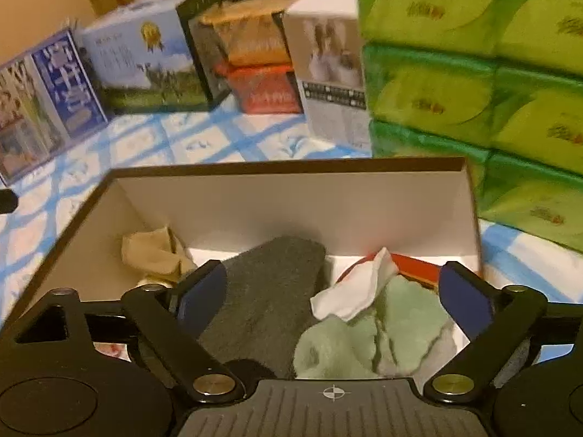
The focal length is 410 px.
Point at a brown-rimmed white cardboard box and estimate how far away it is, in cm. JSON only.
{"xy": [290, 199], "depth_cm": 34.9}
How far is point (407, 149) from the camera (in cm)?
40.8
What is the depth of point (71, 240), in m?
0.32
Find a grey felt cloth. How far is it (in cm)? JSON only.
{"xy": [268, 293], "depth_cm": 31.4}
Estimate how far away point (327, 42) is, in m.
0.44
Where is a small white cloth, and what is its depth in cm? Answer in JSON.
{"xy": [354, 290], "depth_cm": 29.8}
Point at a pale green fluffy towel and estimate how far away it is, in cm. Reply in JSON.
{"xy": [377, 329], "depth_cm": 27.3}
